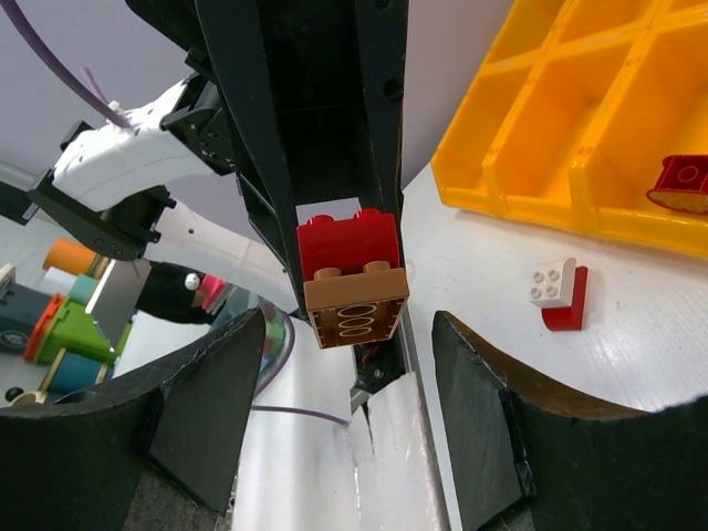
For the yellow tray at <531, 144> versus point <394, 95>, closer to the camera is point <394, 95>.
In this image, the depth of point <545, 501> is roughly 6.1 centimeters.
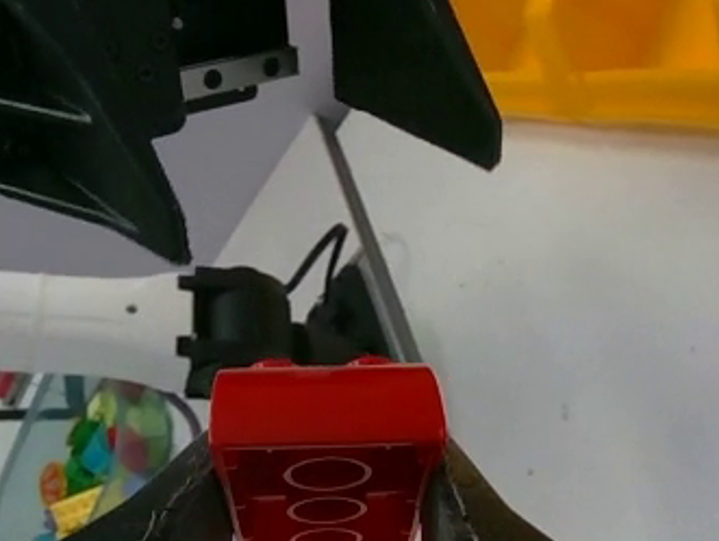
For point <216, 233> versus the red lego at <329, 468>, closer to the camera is the red lego at <329, 468>.
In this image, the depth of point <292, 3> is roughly 73.8 centimeters.
